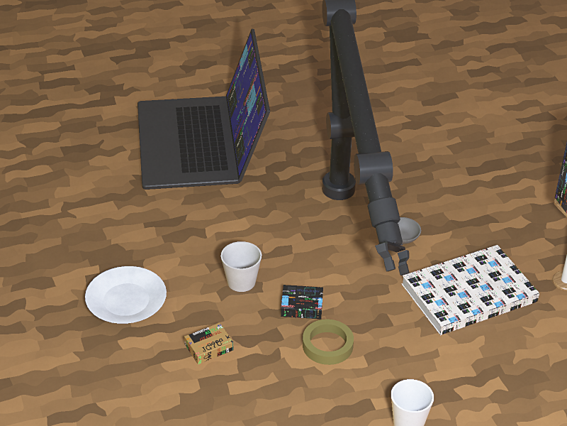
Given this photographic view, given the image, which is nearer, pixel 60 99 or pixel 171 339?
pixel 171 339

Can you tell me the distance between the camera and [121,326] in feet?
8.309

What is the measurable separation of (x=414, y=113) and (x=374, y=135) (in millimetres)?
733

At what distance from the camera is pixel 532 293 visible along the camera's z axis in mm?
2593

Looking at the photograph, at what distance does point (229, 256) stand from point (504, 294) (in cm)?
59.6

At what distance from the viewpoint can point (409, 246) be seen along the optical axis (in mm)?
2737

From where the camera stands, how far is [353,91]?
2.485 meters

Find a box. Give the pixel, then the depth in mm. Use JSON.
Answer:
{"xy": [302, 302], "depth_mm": 2559}

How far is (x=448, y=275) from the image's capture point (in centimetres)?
262.9

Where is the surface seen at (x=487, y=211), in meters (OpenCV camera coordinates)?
(0.479, -0.004, 2.833)

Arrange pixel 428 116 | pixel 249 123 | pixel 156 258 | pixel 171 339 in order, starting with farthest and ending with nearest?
pixel 428 116 > pixel 249 123 > pixel 156 258 > pixel 171 339

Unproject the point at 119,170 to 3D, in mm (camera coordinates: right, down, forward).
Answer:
(-396, -104, 2920)

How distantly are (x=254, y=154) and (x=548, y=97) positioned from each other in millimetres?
809

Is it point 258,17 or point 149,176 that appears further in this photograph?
point 258,17

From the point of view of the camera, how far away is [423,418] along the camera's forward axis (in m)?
2.290

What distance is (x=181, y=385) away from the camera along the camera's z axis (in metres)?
2.414

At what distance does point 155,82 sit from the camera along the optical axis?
3196 millimetres

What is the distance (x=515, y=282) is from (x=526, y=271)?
0.248 feet
